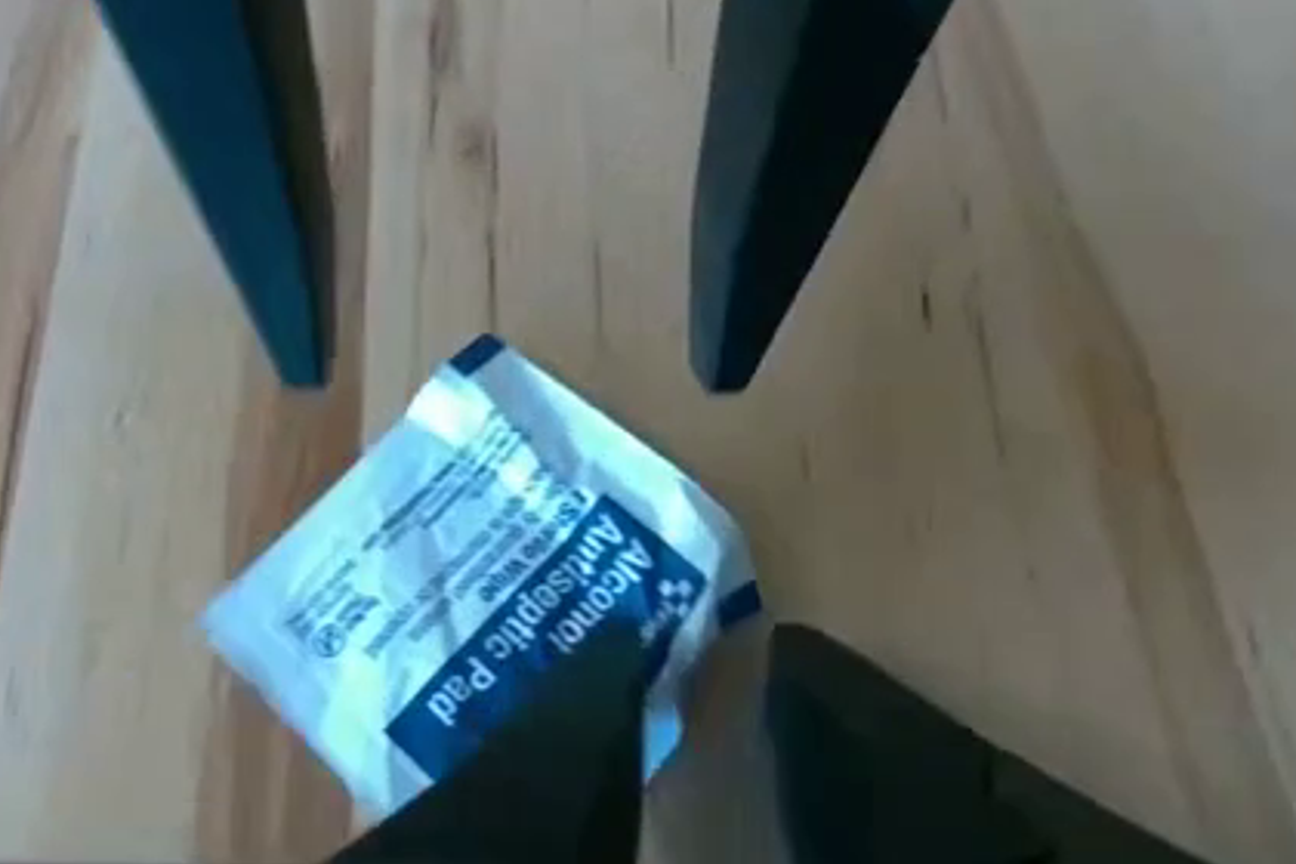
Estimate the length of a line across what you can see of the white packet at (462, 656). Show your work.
Real span ≈ 5.0 cm
Opposite edges: (343, 778), (659, 457)
Span in pixels = √((659 - 343)² + (778 - 457)²) = 450 px
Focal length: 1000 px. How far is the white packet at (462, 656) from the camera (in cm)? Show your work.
Depth = focal length × real span / span in pixels = 1000 × 5.0 / 450 = 11.1 cm
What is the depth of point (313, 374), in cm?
9.3
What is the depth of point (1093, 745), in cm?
10.5
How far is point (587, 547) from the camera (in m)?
0.12
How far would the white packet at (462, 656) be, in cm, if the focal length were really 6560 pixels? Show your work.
Depth = focal length × real span / span in pixels = 6560 × 5.0 / 450 = 72.9 cm
